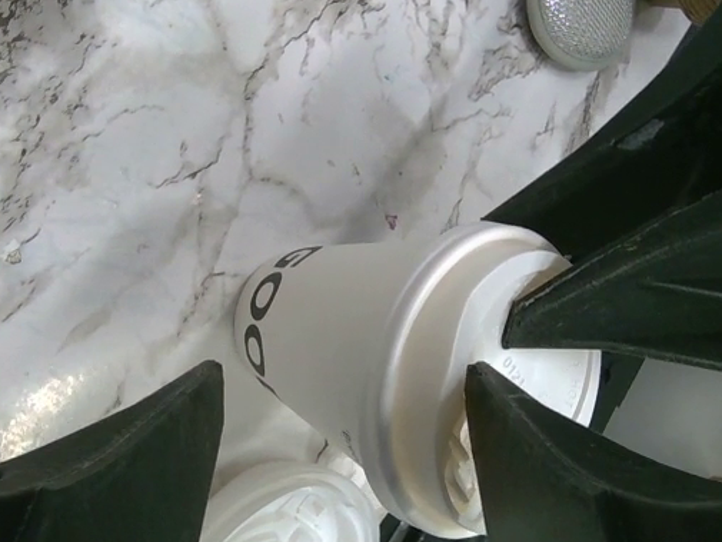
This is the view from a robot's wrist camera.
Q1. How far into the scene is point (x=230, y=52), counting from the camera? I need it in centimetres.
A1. ~21 centimeters

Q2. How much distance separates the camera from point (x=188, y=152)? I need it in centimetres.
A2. ~21 centimeters

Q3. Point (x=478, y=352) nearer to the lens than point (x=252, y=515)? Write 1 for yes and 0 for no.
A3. 1

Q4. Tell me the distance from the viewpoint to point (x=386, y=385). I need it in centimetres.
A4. ~13 centimeters

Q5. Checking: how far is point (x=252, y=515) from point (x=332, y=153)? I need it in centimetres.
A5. ~15 centimeters

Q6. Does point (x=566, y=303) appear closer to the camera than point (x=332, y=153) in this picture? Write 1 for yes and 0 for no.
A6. 1

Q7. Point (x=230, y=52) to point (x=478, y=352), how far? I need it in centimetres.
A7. ~15 centimeters

